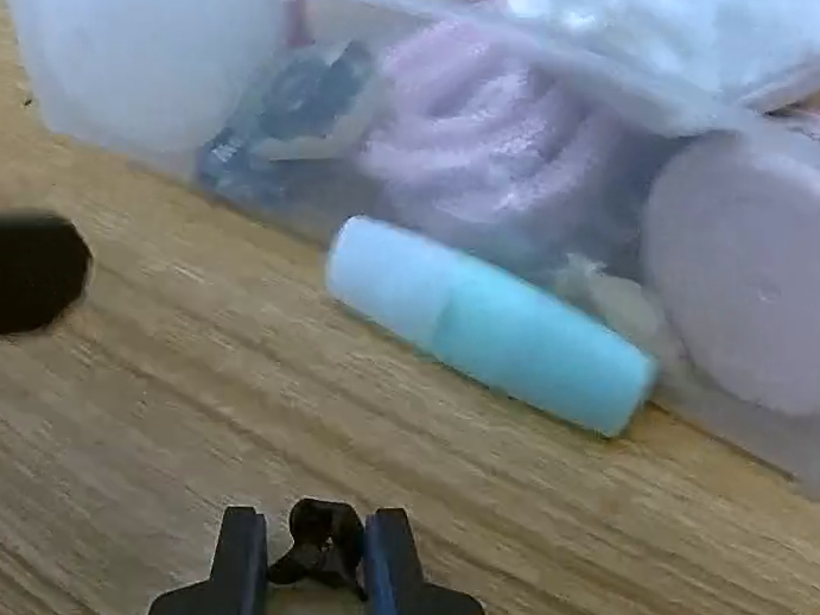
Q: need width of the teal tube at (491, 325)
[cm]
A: I'd put it at 2.3 cm.
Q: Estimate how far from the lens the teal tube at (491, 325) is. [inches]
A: Somewhere near 5.5 in.
